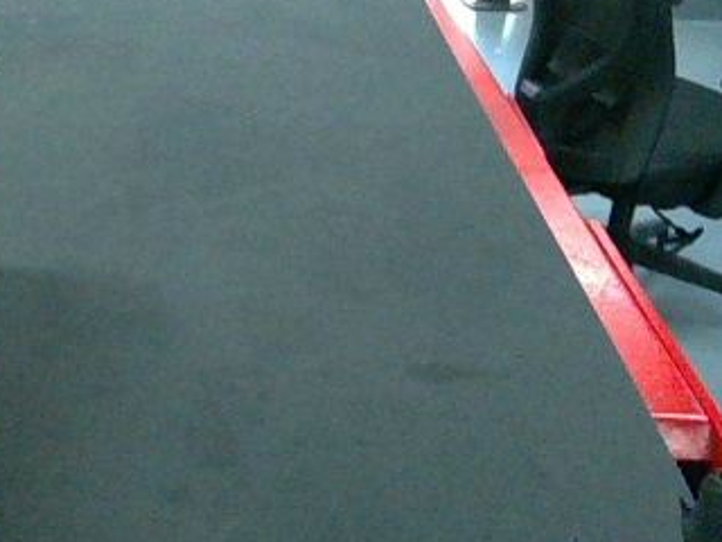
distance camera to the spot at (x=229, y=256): 592 millimetres
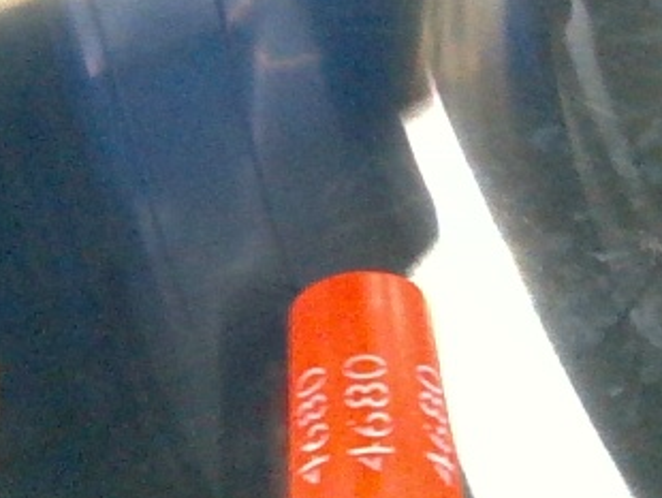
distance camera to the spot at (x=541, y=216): 369 millimetres
